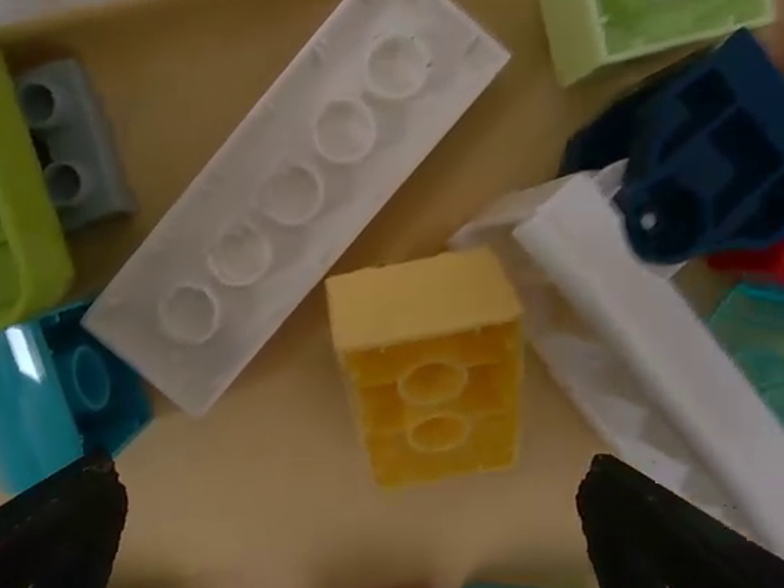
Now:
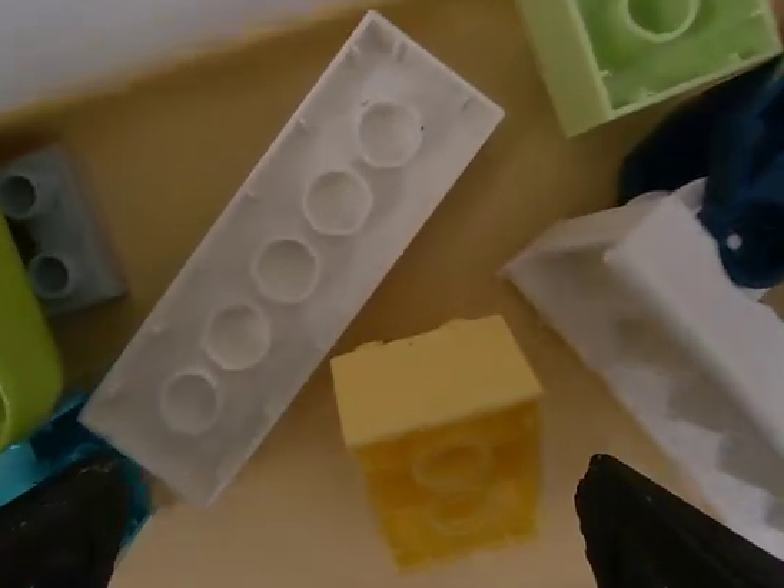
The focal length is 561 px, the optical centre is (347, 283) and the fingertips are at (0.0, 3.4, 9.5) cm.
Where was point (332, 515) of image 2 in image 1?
[317, 436]
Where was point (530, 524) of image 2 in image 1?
[507, 454]
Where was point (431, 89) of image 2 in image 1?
[440, 28]
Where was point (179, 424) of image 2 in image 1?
[177, 334]
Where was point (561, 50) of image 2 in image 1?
out of view
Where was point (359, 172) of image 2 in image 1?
[367, 103]
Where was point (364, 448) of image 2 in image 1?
[354, 355]
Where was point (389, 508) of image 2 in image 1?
[373, 421]
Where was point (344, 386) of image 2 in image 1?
[338, 301]
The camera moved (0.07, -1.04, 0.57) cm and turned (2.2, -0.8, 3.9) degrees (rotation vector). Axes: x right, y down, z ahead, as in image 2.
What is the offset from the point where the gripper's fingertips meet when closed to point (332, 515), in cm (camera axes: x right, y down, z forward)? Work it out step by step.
Same point in image 1: (317, 436)
Lens distortion: small
With the camera's turn undone = (317, 436) rotated by (-2.2, 0.8, -3.9) degrees = (336, 461)
Shift in y = 461 − 515 = -54 px
Pixels from centre = 461 − 283 = 178 px
Depth = (focal length × move down − pixels from centre × move ahead) ÷ shift = (561 × (-1.04) − 178 × 0.57) ÷ (-54) = (-583.44 − 101.46) ÷ (-54) = -684.9 ÷ (-54) = 12.7 cm
Right of the camera = (x − centre x) × depth ÷ focal length = (332 − 347) × 12.7 ÷ 561 = -0.3 cm
Down from the camera = (y − centre y) × depth ÷ focal length = (515 − 283) × 12.7 ÷ 561 = 5.3 cm
From the fingertips = (right, down, depth) − fingertips = (-0.3, 5.3, 12.7) − (0.0, 3.4, 9.5) = (-0.3, 1.9, 3.2) cm
Between the fingers? no
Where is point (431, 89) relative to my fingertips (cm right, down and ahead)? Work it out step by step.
Same point in image 1: (440, 28)
Lens distortion: small
With the camera's turn undone = (440, 28) rotated by (-2.2, 0.8, -3.9) degrees = (430, 47)
Shift in y = 47 − 89 = -42 px
Pixels from centre = 47 − 283 = -236 px
Depth = (focal length × move down − pixels from centre × move ahead) ÷ shift = (561 × (-1.04) − (-236) × 0.57) ÷ (-42) = (-583.44 − (-134.52)) ÷ (-42) = -448.92 ÷ (-42) = 10.7 cm
Right of the camera = (x − centre x) × depth ÷ focal length = (431 − 347) × 10.7 ÷ 561 = 1.6 cm
Down from the camera = (y − centre y) × depth ÷ focal length = (89 − 283) × 10.7 ÷ 561 = -3.7 cm
From the fingertips = (right, down, depth) − fingertips = (1.6, -3.7, 10.7) − (0.0, 3.4, 9.5) = (1.6, -7.1, 1.2) cm
Between the fingers? no
